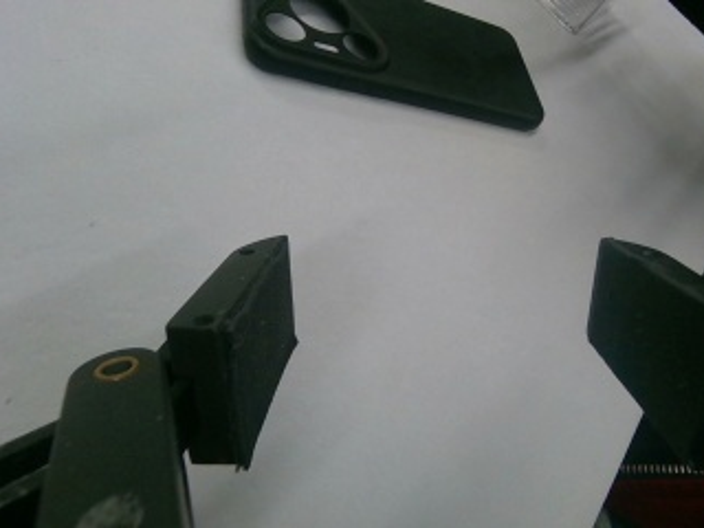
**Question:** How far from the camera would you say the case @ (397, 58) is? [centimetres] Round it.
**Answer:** About 23 centimetres from the camera.

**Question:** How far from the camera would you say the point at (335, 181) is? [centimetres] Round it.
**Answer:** About 19 centimetres from the camera.

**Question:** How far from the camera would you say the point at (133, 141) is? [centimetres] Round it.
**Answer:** About 17 centimetres from the camera.

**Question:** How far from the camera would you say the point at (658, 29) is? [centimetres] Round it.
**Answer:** About 42 centimetres from the camera.

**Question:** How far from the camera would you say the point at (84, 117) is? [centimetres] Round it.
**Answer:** About 17 centimetres from the camera.

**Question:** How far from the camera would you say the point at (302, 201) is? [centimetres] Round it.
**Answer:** About 18 centimetres from the camera.

